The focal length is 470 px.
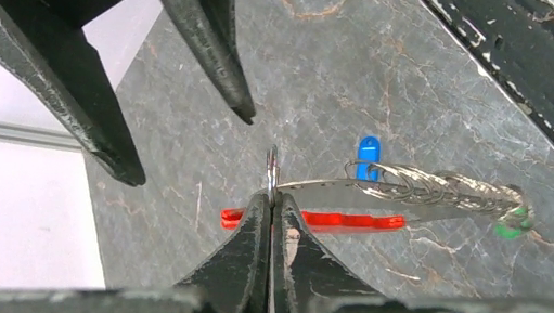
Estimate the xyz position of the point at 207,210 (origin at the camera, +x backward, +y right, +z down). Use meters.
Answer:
(-0.630, -0.093, 0.072)

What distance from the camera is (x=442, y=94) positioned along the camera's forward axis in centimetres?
39.8

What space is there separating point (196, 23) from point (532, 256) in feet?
1.006

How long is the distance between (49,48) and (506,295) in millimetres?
337

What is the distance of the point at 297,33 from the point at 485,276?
1.087 ft

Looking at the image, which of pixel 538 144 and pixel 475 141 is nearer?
pixel 538 144

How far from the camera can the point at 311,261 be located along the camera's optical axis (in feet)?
0.305

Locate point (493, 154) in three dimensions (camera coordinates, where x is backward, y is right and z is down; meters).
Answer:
(-0.361, 0.168, -0.002)

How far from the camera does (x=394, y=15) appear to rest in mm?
446

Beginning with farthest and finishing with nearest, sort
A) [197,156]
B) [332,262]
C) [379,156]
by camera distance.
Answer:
[197,156] > [379,156] > [332,262]

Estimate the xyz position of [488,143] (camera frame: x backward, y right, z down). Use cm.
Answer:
(-36.5, 16.6, -1.0)

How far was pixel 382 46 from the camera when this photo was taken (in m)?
0.452

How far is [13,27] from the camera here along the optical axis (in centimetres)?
13.0

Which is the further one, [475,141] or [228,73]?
[475,141]

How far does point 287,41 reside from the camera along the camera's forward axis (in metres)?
0.557

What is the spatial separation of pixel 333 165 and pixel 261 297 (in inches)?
16.11

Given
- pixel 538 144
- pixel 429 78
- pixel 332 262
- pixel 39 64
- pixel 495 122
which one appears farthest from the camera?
pixel 429 78

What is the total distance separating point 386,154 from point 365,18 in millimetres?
143

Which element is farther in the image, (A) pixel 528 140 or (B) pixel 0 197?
(B) pixel 0 197

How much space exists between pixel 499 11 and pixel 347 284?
36.1 cm

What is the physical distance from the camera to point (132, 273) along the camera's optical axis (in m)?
0.762

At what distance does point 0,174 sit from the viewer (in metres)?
0.886

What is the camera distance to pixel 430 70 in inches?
16.12
